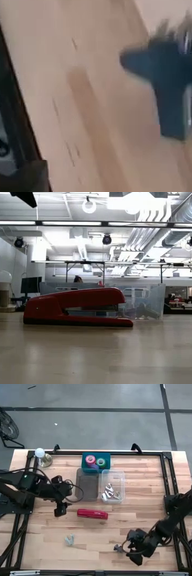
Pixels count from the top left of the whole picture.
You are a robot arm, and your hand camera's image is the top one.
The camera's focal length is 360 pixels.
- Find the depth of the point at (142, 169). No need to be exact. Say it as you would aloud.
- one hundred eighty-seven millimetres
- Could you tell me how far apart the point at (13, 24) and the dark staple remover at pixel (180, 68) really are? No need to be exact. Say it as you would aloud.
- one hundred forty-six millimetres
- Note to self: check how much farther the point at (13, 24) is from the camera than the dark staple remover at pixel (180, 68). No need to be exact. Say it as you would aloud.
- one hundred nine millimetres
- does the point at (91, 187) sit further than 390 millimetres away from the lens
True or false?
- false
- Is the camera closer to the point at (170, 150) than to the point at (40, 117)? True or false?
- true
